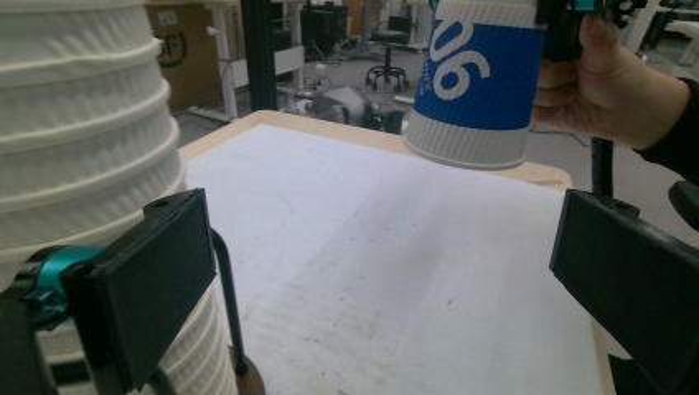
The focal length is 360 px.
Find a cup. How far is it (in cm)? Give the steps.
Location: (467, 129)
Endpoints: (422, 70), (535, 90)
Size in pixels = sqrt((535 - 422)**2 + (90 - 70)**2) = 115 px
Physical size ~ 6.4 cm
Distance from the camera = focal length * physical size / size in pixels = 360 * 6.4 / 115 = 20.0 cm
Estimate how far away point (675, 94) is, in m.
0.27
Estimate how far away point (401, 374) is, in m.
0.25
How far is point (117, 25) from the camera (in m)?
0.09
